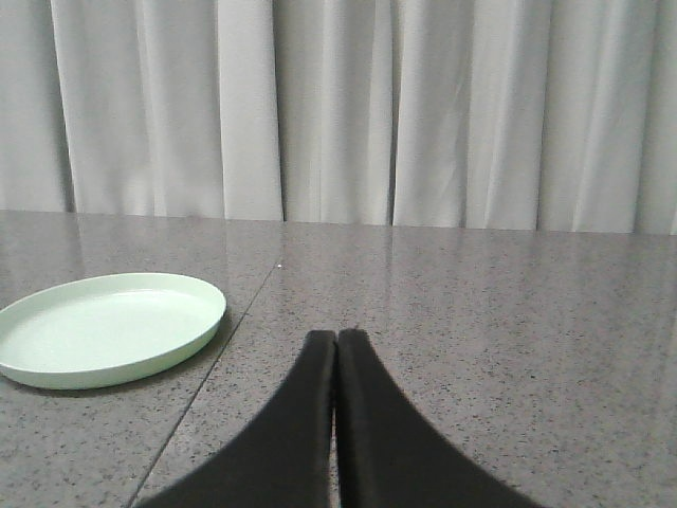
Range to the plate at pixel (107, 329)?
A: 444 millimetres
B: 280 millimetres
A

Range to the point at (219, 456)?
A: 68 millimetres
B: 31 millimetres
A

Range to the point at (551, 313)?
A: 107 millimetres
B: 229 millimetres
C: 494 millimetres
C

